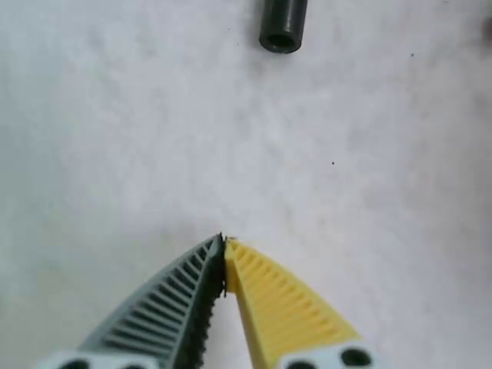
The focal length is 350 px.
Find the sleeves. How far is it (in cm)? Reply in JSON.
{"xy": [283, 27], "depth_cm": 14.6}
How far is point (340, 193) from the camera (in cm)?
14.9
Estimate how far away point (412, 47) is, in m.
0.157
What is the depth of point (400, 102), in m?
0.154
